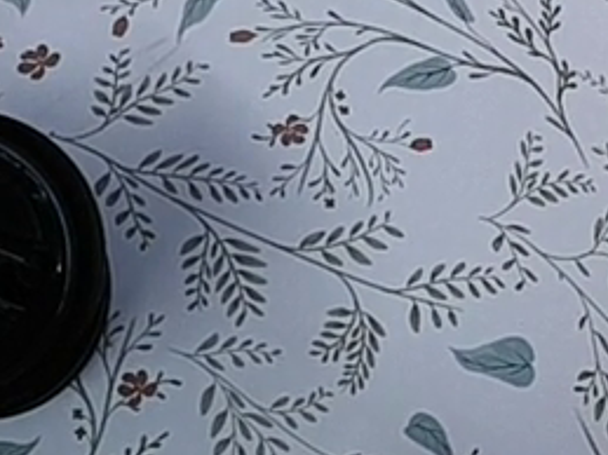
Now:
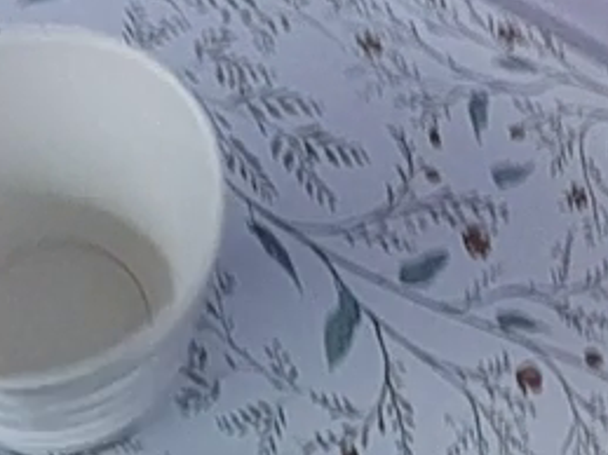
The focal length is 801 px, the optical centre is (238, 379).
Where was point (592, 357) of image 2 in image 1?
out of view
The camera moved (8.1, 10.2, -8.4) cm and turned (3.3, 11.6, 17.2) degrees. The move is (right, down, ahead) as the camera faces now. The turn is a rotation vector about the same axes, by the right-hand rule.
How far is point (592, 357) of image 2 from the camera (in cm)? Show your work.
In image 1: out of view, so can't triangulate
Estimated depth ~ 38.5 cm
